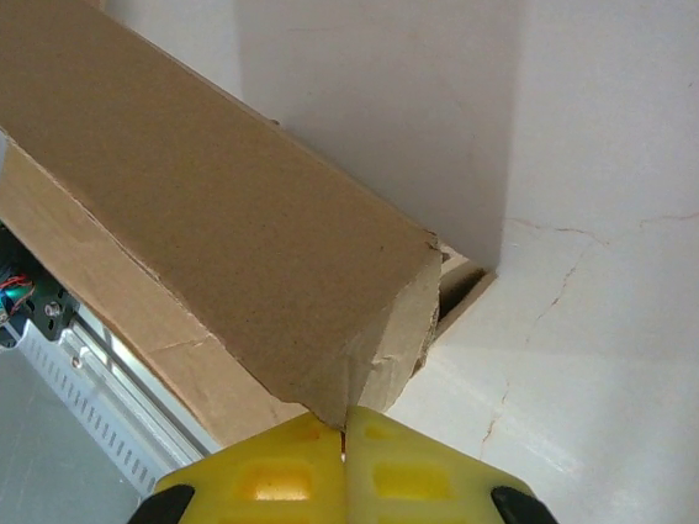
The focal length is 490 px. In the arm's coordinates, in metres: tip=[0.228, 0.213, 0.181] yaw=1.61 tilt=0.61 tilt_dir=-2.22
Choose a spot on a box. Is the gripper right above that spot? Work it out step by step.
Box: at (192, 210)
Where the gripper would land: (502, 299)
Error right in the image ≈ -0.036 m
Error up in the image ≈ 0.042 m
Image right, in the arm's axes = (cos(yaw), sin(yaw)) = (cos(1.61), sin(1.61)) = (-0.039, 0.999)
Image up, in the arm's axes = (-sin(yaw), cos(yaw)) = (-0.999, -0.039)
Move = error right · image right + error up · image up = -0.036 · (-0.039, 0.999) + 0.042 · (-0.999, -0.039) = (-0.041, -0.038) m
New position = tip + move = (0.228, 0.213) + (-0.041, -0.038) = (0.187, 0.175) m
Length of the move = √((-0.041)² + (-0.038)²) = 0.056 m
Lined up (within 0.02 m)? 0.056 ≥ 0.02, so no
